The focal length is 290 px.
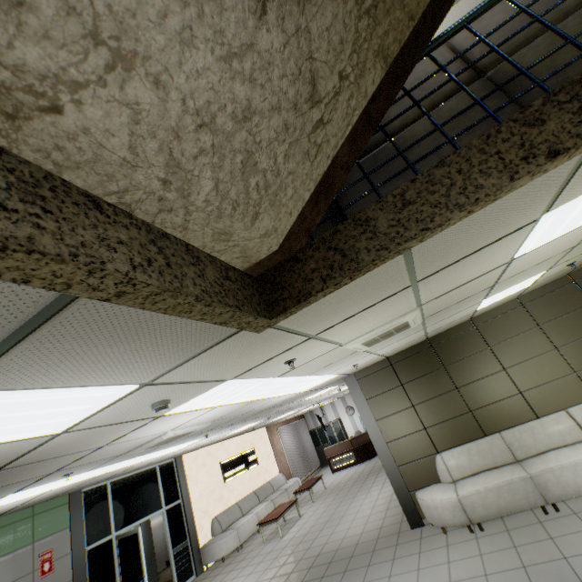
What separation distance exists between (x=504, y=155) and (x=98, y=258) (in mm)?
1711

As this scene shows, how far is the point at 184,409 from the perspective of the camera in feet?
11.3

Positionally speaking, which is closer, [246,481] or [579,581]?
[579,581]

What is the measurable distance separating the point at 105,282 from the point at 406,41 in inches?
75.8

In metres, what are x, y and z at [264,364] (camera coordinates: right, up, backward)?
(-0.27, -0.74, -2.94)

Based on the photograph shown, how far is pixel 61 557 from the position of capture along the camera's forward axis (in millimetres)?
6422

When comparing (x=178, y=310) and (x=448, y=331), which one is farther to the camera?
(x=448, y=331)

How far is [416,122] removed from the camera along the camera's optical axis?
1962mm

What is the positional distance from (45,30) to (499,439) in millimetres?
7682

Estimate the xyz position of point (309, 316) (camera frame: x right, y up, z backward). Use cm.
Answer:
(14, -19, -217)

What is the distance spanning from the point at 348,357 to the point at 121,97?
4510 millimetres

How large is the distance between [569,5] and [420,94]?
2.89 feet

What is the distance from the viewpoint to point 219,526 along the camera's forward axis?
976cm

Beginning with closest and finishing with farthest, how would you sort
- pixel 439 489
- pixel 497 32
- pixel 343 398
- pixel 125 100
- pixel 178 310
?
pixel 125 100 → pixel 178 310 → pixel 497 32 → pixel 439 489 → pixel 343 398

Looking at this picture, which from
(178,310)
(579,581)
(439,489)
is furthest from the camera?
(439,489)

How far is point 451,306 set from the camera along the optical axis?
4.09 metres

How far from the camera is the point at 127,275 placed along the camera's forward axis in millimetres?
894

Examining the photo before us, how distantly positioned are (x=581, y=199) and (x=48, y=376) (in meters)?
3.60

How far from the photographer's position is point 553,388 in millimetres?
5648

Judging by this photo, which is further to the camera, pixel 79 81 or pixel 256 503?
pixel 256 503

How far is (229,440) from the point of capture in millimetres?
12547

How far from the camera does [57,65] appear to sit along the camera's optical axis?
67 cm

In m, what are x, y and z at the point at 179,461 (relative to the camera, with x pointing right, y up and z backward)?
(-3.82, -5.85, -9.98)
